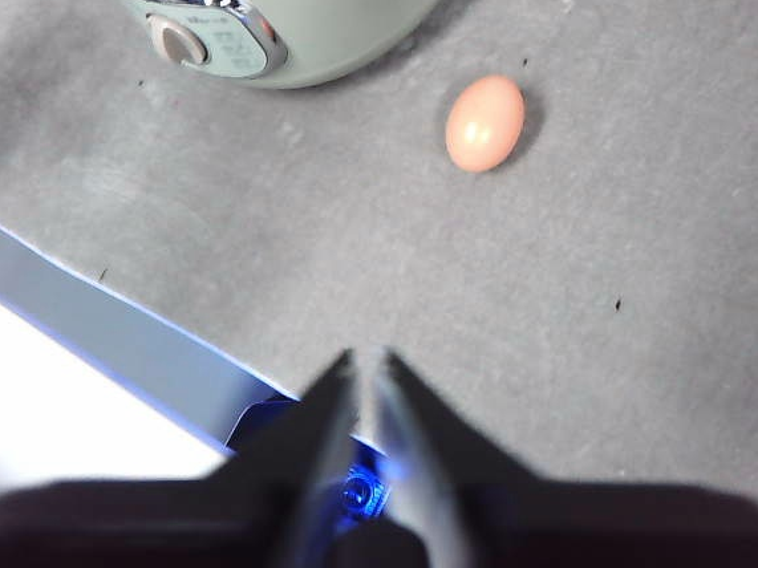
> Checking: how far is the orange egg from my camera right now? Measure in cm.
34.4
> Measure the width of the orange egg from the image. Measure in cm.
4.2
